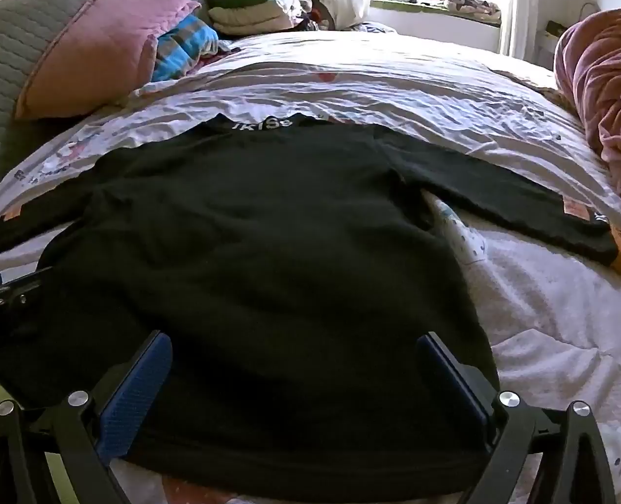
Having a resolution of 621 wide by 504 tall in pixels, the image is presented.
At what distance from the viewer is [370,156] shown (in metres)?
0.353

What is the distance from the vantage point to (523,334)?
17.7cm

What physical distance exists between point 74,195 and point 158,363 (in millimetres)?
407

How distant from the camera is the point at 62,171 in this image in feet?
1.393

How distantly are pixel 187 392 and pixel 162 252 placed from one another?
0.451 ft

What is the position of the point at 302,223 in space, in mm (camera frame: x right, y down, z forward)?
(-7, -26, 272)

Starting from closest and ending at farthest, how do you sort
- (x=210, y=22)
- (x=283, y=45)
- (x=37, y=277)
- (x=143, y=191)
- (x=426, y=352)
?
(x=426, y=352), (x=37, y=277), (x=143, y=191), (x=283, y=45), (x=210, y=22)

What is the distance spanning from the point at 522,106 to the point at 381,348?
0.685 meters

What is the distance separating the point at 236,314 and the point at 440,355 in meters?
0.146

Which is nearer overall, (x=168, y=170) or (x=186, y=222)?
(x=186, y=222)

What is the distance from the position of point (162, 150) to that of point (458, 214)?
41.5 centimetres

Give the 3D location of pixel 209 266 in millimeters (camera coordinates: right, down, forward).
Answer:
(-82, 12, 234)

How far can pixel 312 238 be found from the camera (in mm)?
255

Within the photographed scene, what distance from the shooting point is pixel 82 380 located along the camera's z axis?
0.153 m

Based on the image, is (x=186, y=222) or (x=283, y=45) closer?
(x=186, y=222)

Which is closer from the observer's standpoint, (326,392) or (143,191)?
(326,392)

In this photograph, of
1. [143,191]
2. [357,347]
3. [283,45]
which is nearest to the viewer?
[357,347]

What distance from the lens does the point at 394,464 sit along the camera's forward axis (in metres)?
0.127

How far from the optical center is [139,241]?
259 mm

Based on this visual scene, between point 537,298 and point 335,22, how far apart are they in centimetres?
264.7

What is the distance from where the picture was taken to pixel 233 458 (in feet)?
0.434

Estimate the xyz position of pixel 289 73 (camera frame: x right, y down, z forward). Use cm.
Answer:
(-4.7, -44.1, 65.0)

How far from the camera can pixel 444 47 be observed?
1118mm
